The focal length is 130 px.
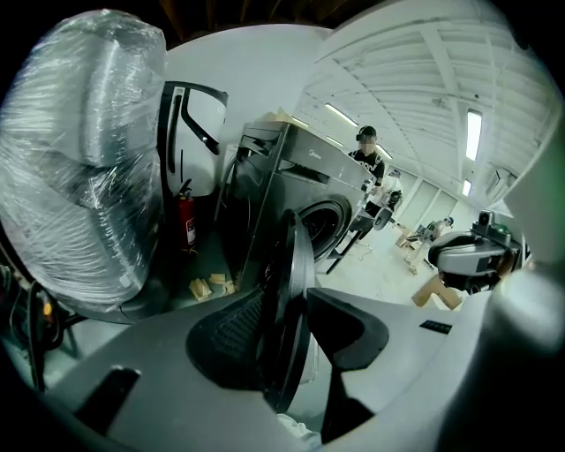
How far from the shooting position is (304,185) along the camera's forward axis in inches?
15.58

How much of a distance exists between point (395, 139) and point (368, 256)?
3546mm

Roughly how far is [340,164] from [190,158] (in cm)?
93.1

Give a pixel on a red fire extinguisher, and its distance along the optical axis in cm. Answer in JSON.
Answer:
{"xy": [187, 222], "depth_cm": 63.8}

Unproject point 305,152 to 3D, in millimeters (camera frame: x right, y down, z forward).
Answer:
(57, -198, 332)

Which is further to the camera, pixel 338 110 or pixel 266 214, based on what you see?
pixel 338 110

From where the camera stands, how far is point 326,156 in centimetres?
36.4

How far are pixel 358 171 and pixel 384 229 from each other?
9.959 feet

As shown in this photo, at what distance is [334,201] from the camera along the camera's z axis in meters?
0.509

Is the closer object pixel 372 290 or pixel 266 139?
pixel 266 139

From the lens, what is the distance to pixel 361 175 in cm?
49.1

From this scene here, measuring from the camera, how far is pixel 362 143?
106.3 cm

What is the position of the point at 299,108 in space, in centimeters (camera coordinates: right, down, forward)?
(55.5, -410.6, 376.3)

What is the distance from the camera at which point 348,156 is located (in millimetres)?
397

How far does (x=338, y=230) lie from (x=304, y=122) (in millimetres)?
6068

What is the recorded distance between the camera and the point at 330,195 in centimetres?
47.2

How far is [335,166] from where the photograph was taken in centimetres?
39.9

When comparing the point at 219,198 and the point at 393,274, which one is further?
the point at 393,274
